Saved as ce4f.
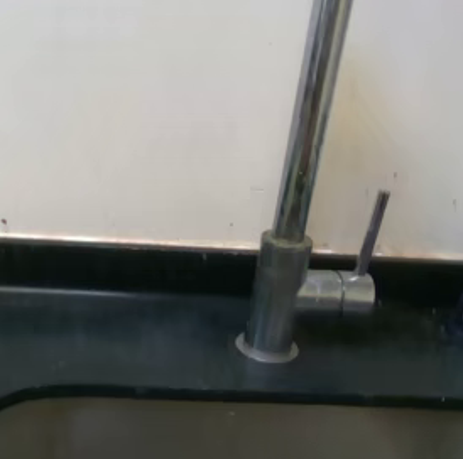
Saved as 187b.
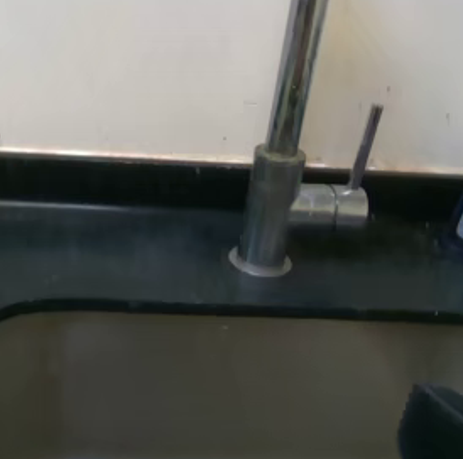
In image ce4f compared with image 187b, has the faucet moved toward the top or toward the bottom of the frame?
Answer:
toward the bottom
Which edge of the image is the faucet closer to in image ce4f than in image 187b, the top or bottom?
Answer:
bottom
